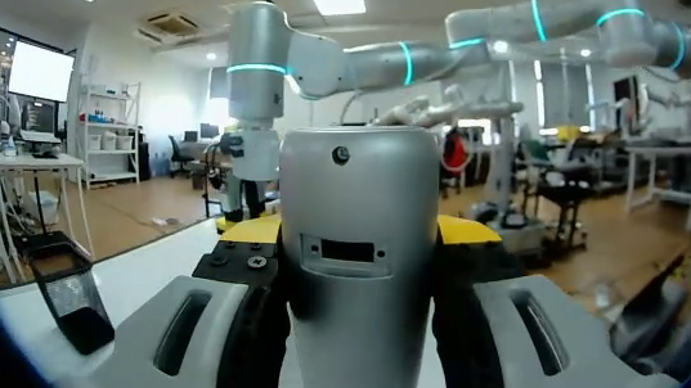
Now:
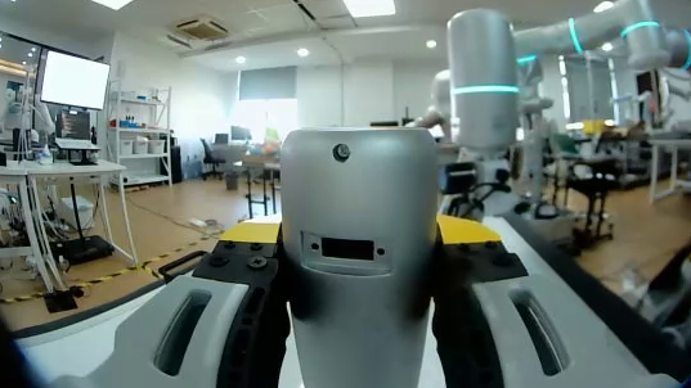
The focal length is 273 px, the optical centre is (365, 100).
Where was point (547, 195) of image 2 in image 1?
[516, 203]
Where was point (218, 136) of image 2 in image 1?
[187, 134]
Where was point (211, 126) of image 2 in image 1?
[180, 123]
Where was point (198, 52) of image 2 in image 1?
[169, 47]
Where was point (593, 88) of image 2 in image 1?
[569, 93]
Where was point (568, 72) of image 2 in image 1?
[543, 77]
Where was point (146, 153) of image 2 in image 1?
[114, 149]
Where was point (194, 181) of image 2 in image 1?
[162, 179]
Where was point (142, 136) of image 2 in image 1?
[110, 132]
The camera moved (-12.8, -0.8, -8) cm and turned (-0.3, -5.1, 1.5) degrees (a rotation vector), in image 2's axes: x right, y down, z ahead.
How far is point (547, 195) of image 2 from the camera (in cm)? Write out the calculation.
In image 1: (516, 203)
Lens distortion: too large to triangulate
Depth ≈ 216.0 cm
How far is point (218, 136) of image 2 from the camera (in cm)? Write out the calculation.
In image 1: (187, 134)
Lens distortion: too large to triangulate
Depth ≈ 510.4 cm
